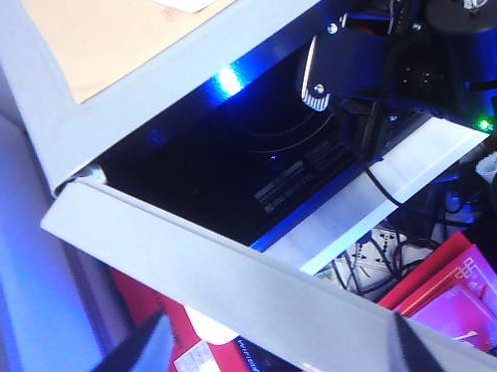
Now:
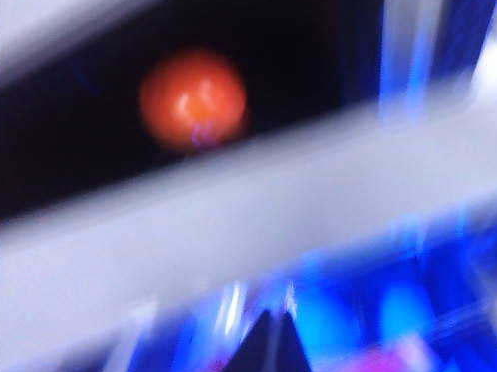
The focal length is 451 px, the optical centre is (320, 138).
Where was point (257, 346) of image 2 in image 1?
on the gripper
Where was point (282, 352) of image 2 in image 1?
on the gripper
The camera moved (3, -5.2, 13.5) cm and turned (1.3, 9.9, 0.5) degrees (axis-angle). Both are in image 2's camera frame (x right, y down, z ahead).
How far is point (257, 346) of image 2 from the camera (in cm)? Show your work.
Match in image 1: it moves with the camera, so can't triangulate
Estimated depth ~ 8.2 cm
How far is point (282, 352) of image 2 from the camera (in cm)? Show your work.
Match in image 1: it moves with the camera, so can't triangulate
Estimated depth ~ 8.2 cm
